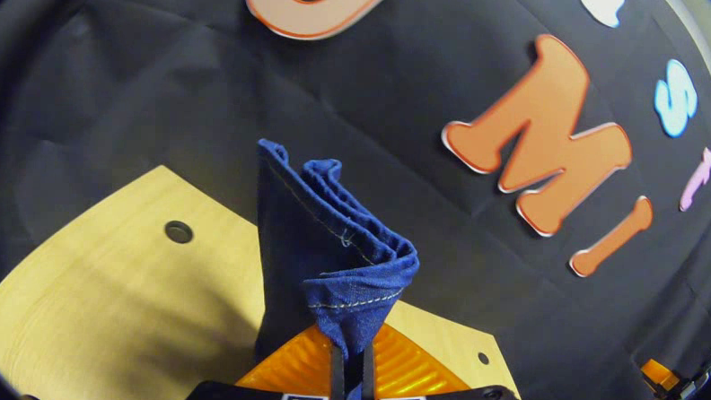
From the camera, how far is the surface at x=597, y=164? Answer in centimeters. I'd say 41.5 centimeters.
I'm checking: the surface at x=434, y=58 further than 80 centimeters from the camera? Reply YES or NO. NO
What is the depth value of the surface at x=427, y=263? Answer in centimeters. About 59.8 centimeters.
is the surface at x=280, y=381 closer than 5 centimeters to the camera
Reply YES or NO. NO
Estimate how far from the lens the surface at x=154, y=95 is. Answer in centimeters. The depth is 38.3 centimeters.
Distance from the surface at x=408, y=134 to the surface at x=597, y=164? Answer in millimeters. Around 399 millimeters, point to point.
